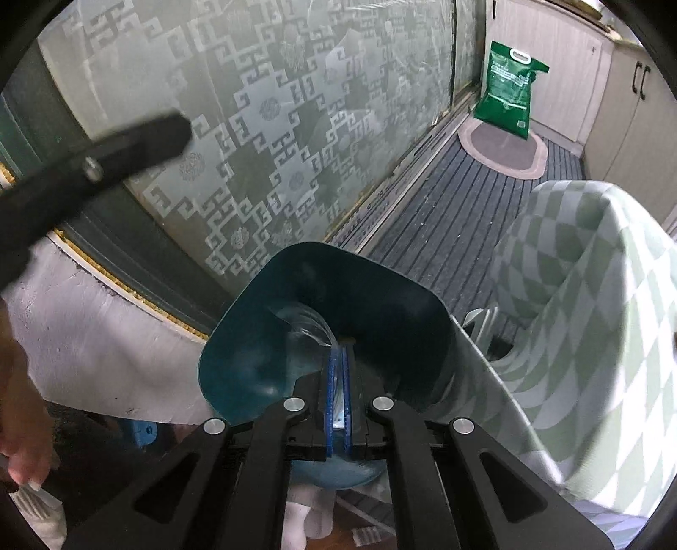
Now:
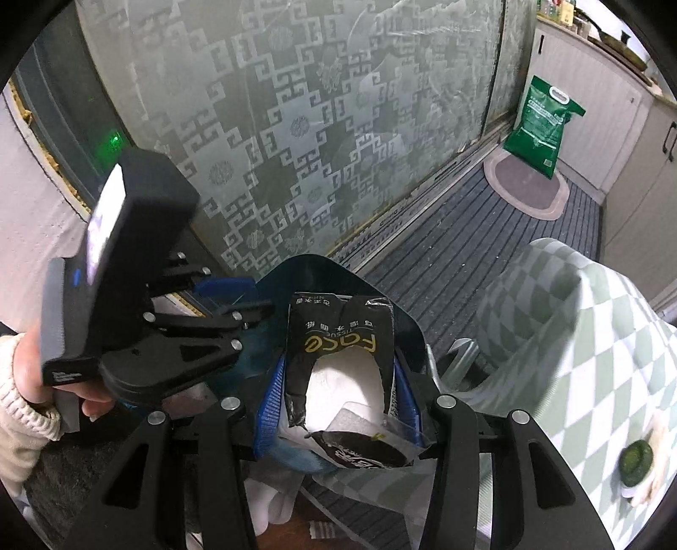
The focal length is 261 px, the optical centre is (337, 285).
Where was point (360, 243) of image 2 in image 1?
[350, 230]
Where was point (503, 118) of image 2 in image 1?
[468, 88]
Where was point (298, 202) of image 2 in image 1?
[280, 191]
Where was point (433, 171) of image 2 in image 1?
[410, 147]
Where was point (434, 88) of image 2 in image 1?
[399, 60]
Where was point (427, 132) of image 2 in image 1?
[399, 106]
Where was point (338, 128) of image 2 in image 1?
[310, 107]
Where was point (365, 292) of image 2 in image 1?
[372, 272]
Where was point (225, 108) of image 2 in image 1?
[188, 96]
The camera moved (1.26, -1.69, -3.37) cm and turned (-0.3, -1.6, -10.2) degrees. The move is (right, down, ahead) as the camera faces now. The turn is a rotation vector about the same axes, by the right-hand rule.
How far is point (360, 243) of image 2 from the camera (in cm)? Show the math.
Match in image 1: (350, 230)
Lens distortion: small
Corrected for the turn = (350, 230) rotated by (0.3, 1.6, 10.2) degrees = (367, 232)
Parallax in y = 232 − 243 = -11 px
Pixels from centre = 232 − 285 = -53 px
Depth = (focal length × move down − pixels from centre × move ahead) ÷ parallax = (261 × (-1.69) − (-53) × (-3.37)) ÷ (-11) = (-441.09 − 178.61) ÷ (-11) = -619.7 ÷ (-11) = 56.3 cm
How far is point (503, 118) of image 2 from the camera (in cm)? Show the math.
Match in image 1: (468, 88)
Lens distortion: too large to triangulate
Estimated depth ≈ 82.2 cm
